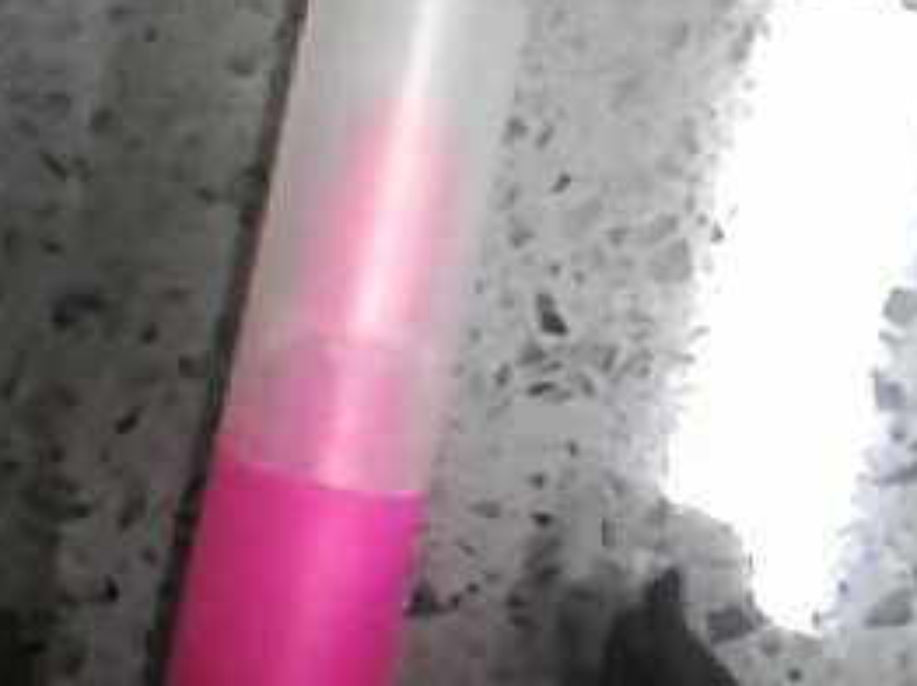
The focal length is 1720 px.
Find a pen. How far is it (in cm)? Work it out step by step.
Pixel: (313, 670)
Edges: (190, 553), (403, 598)
Apparent span = sqrt((403 - 190)^2 + (598 - 553)^2) = 218 px
Real span ≈ 1.5 cm
Depth = focal length * real span / apparent span = 1720 * 1.5 / 218 = 11.8 cm
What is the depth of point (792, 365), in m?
0.129
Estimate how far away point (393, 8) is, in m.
0.119
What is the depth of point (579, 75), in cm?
12.9
